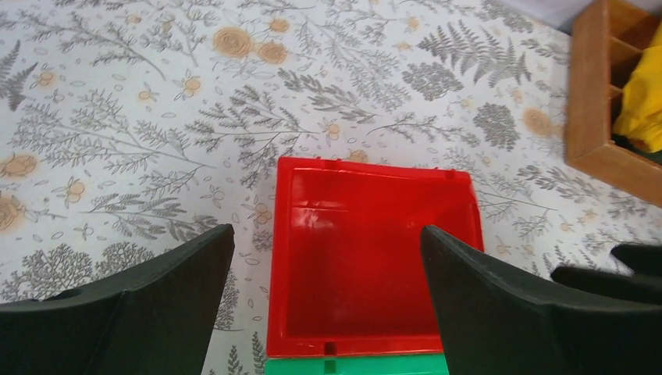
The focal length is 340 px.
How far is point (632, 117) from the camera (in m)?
0.363
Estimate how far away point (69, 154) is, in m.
0.266
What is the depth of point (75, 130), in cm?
27.4
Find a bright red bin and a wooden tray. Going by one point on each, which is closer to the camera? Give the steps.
Bright red bin: pixel (350, 304), depth ≈ 27.4 cm
Wooden tray: pixel (599, 77), depth ≈ 38.9 cm
Compare the depths: 27.4 < 38.9
Closer to the camera: bright red bin
